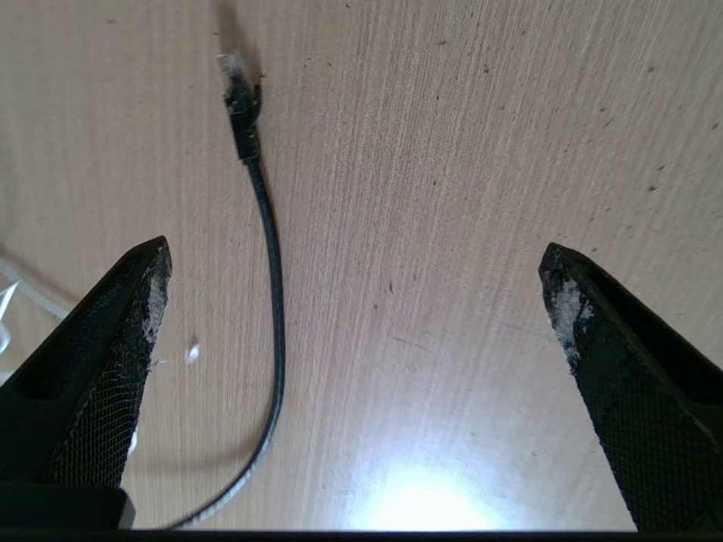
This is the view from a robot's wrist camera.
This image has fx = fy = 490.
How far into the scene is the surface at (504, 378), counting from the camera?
24.8 centimeters
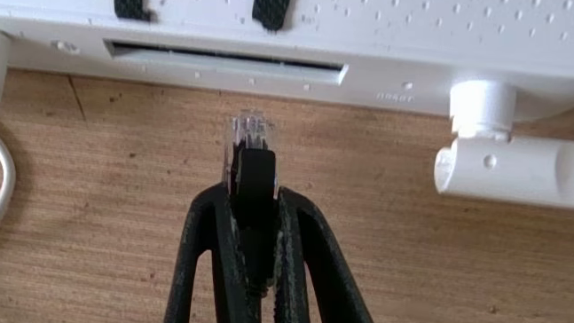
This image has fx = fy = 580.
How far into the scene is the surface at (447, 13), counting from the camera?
12.9 centimeters
